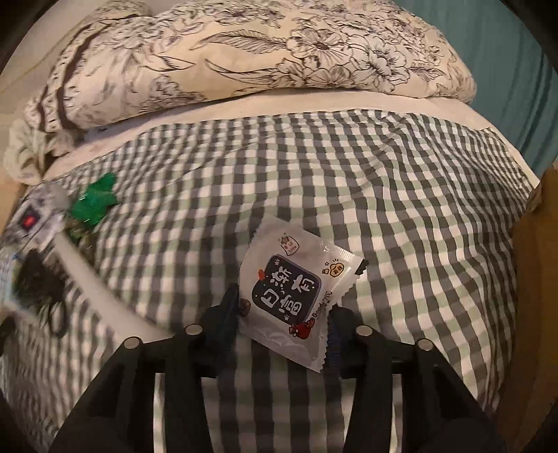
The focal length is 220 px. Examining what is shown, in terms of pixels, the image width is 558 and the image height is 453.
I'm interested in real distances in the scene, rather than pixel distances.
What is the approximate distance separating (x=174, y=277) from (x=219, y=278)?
33 mm

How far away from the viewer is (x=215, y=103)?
0.935 ft

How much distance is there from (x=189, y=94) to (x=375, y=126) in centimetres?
25.7

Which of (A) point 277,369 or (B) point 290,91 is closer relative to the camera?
(A) point 277,369

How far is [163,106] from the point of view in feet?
0.854

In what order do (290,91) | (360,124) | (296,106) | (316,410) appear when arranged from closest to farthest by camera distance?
(316,410), (360,124), (296,106), (290,91)

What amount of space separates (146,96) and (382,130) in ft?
1.056

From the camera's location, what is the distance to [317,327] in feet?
0.320

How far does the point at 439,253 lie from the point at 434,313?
0.046 m

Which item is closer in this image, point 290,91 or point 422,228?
point 422,228

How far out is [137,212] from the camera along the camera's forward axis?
166 millimetres

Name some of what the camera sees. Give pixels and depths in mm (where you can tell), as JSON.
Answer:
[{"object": "white snack packet", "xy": [293, 289], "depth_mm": 104}, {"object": "cardboard box", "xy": [526, 251]}]

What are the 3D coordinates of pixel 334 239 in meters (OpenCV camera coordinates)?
(0.036, 0.004, 0.137)

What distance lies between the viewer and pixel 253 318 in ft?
0.336

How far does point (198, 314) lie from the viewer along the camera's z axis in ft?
0.382

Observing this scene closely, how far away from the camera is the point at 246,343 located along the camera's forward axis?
0.342 ft

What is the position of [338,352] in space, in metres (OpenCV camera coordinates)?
(0.021, 0.043, 0.067)

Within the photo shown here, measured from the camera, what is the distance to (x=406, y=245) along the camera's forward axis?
12.9 cm
